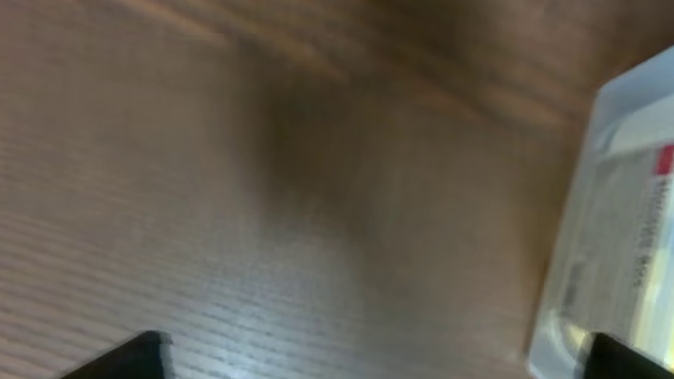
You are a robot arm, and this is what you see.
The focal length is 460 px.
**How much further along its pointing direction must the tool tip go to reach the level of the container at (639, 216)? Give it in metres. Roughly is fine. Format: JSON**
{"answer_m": 0.08}

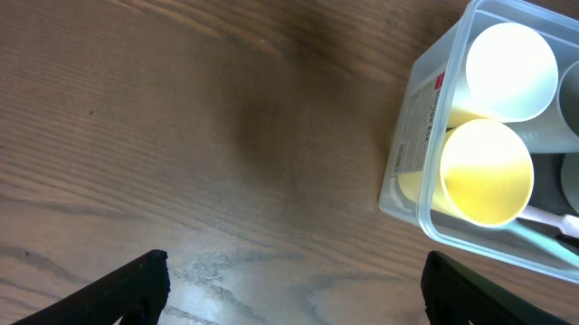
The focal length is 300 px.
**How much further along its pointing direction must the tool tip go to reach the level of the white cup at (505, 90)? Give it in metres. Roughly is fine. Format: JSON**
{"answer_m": 0.15}

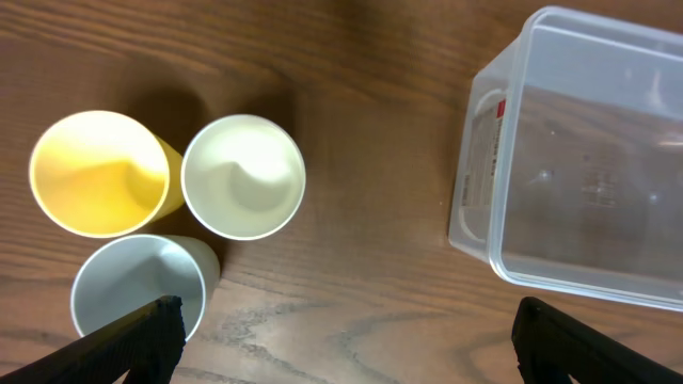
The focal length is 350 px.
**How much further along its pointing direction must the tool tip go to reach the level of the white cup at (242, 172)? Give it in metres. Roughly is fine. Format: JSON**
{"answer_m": 0.20}

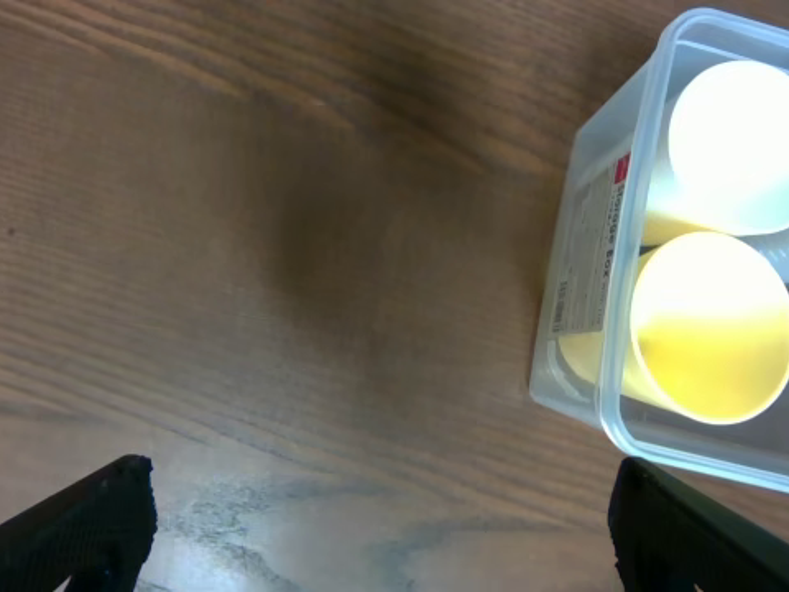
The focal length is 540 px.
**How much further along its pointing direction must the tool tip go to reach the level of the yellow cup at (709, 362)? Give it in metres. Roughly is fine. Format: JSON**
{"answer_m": 0.13}

